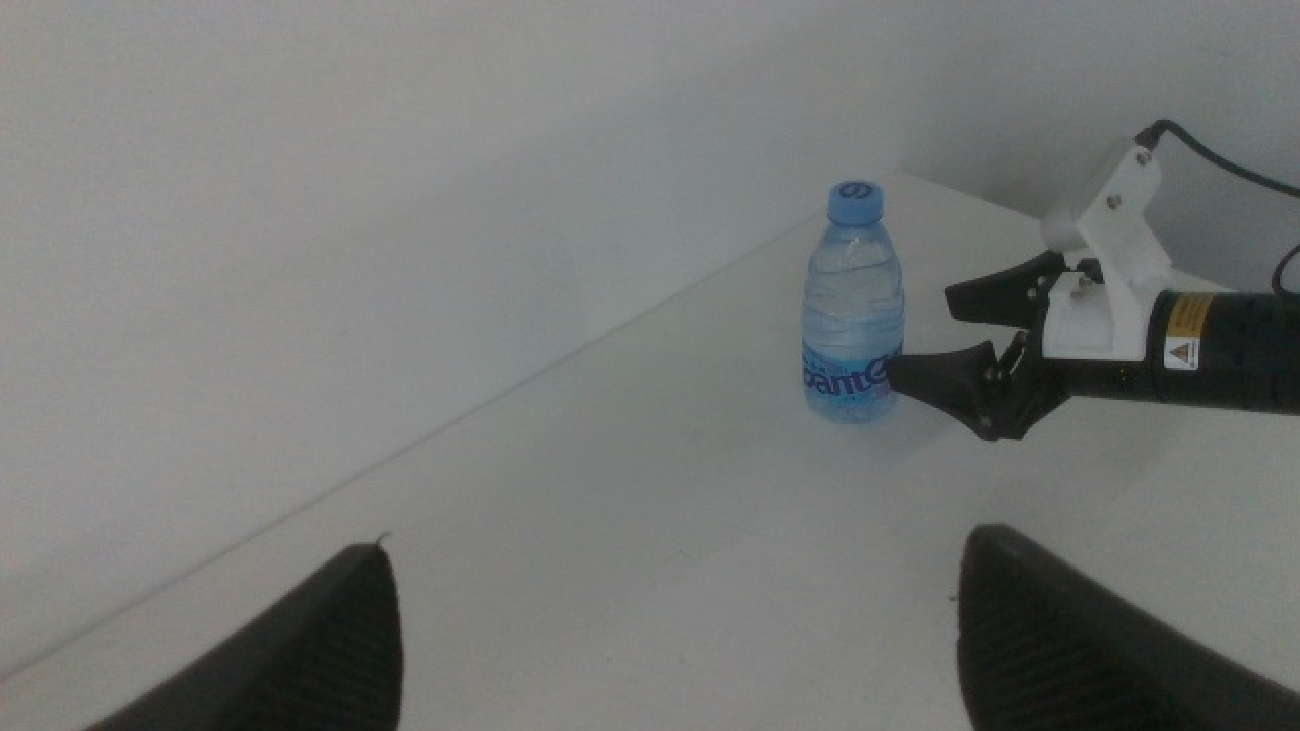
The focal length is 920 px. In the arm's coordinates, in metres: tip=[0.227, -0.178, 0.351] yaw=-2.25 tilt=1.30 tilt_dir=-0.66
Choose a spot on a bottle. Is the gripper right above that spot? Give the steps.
Bottle: pixel (856, 275)
Going straight down, the gripper lands: below the picture
Offset right in the picture ~ 0.100 m
Offset up in the picture ~ 0.385 m
Picture right, in the arm's axes = (cos(yaw), sin(yaw)) = (cos(-2.25), sin(-2.25)) = (-0.628, -0.778)
Picture up, in the arm's axes = (-sin(yaw), cos(yaw)) = (0.778, -0.628)
Move = offset right * picture right + offset up * picture up = 0.100 * (-0.628, -0.778) + 0.385 * (0.778, -0.628) = (0.237, -0.320) m
Goal = tip + move = (0.227, -0.178) + (0.237, -0.320) = (0.464, -0.498) m
Distance to move = sqrt(0.237**2 + (-0.320)**2) = 0.398 m
Lined up (within 0.02 m)? 0.398 >= 0.02, so no
